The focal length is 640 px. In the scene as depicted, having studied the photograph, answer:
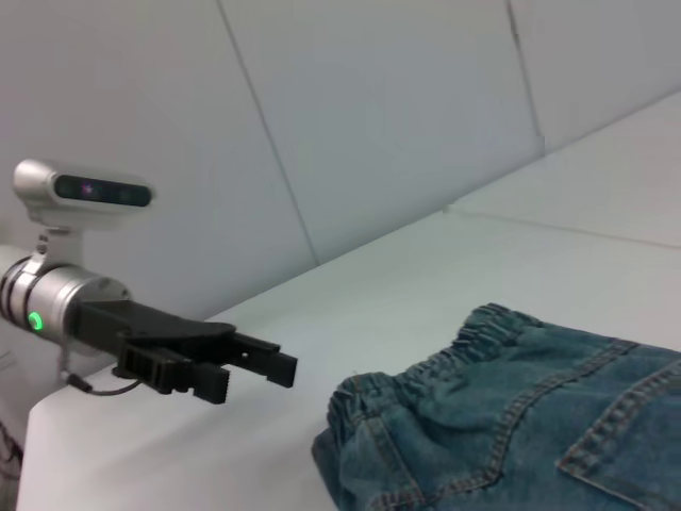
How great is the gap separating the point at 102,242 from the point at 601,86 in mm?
762

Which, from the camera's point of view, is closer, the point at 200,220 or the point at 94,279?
the point at 94,279

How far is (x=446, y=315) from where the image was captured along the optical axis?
0.613 m

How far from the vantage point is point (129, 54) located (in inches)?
29.43

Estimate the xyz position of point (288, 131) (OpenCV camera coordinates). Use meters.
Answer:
(-0.077, -0.165, 0.845)

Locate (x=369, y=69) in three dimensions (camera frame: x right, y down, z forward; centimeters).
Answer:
(3.0, -25.0, 86.0)

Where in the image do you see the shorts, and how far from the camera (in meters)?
[532,425], 0.365 meters

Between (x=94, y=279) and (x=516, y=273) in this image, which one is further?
(x=516, y=273)

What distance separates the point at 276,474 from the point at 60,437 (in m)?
0.314

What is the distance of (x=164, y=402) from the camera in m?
0.653

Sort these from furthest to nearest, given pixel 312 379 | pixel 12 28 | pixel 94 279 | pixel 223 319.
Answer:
pixel 223 319
pixel 12 28
pixel 312 379
pixel 94 279

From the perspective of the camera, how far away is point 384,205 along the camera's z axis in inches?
36.67

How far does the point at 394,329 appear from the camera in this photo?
0.623 m

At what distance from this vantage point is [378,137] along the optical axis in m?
0.895

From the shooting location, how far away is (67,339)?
0.456 metres

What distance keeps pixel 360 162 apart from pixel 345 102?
8.4 cm

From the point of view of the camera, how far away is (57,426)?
695 millimetres

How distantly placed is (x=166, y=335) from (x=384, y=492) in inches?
6.68
